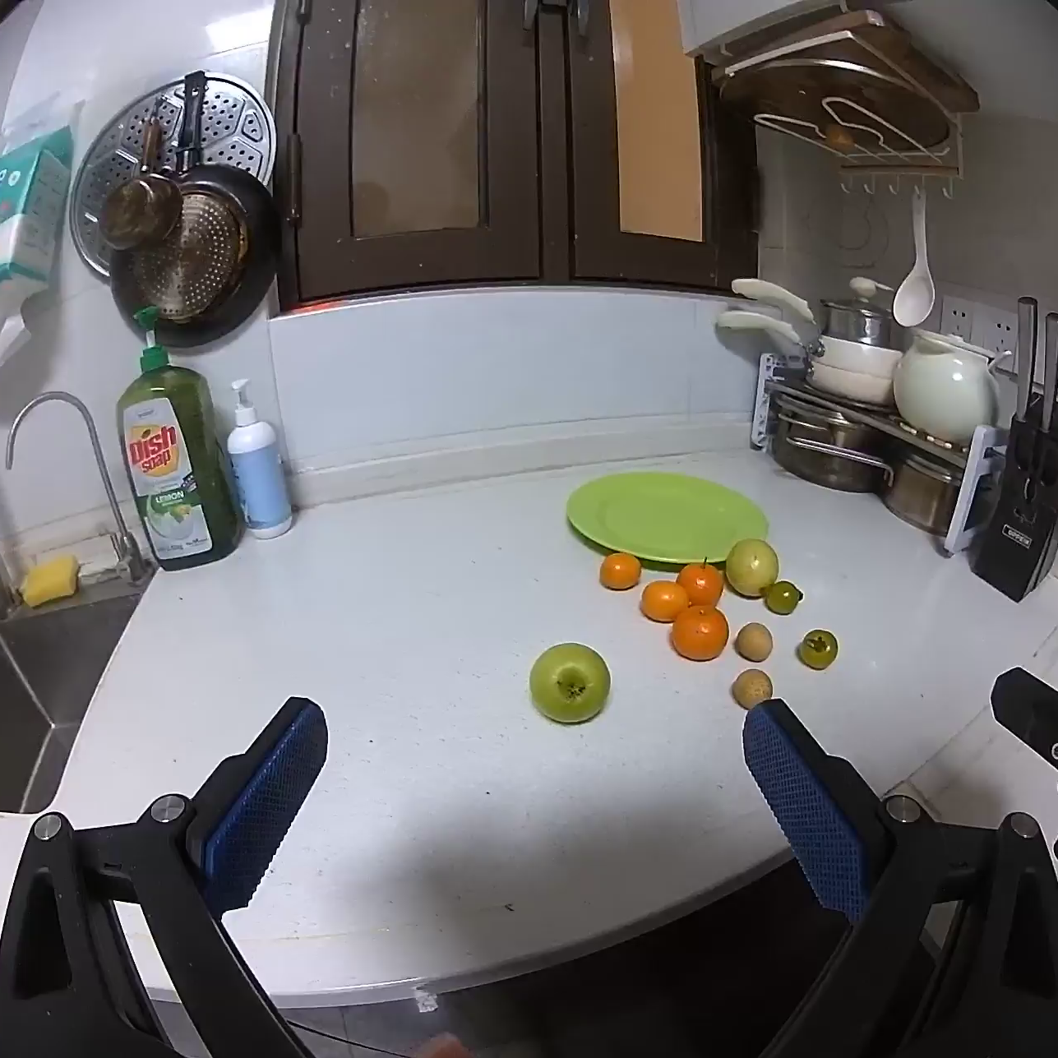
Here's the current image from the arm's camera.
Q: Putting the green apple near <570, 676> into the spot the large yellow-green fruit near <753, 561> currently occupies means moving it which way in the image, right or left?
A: right
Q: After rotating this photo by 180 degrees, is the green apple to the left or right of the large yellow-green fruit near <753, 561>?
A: right
